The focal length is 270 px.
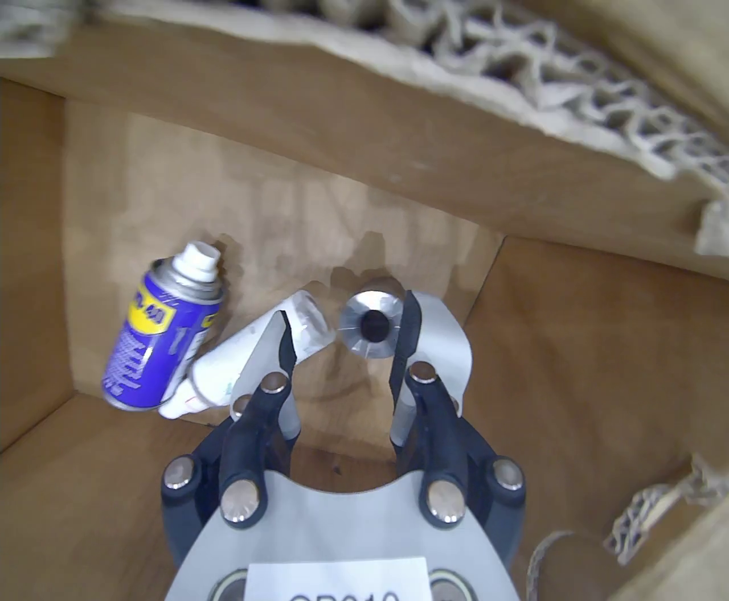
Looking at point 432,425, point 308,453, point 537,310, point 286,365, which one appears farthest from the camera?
point 308,453

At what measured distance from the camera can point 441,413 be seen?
75 mm

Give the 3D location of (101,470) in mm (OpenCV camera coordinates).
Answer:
(-168, 113, 170)

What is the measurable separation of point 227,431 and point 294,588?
0.147 feet

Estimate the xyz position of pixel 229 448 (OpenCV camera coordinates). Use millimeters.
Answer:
(-33, 38, 70)

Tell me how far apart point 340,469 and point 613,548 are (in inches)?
7.30

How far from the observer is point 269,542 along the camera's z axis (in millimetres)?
53

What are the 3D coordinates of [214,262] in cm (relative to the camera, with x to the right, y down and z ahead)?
(-8.1, -2.0, 15.5)

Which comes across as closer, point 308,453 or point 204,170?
point 204,170

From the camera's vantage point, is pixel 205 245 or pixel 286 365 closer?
pixel 286 365

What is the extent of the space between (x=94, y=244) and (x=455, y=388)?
0.234m

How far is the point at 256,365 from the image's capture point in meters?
0.097

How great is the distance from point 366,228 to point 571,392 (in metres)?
0.136

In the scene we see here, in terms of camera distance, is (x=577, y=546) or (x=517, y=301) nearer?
(x=577, y=546)

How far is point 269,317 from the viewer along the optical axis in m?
0.168

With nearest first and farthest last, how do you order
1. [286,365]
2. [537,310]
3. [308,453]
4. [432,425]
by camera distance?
[432,425] → [286,365] → [537,310] → [308,453]

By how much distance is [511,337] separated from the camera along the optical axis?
0.159 meters

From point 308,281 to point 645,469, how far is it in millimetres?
178

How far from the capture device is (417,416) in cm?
7.7

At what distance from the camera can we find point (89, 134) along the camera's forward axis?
15.1cm

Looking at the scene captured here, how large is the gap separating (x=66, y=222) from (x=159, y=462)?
17.5 centimetres

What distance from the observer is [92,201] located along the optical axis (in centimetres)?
16.5

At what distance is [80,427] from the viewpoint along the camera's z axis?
0.190 meters
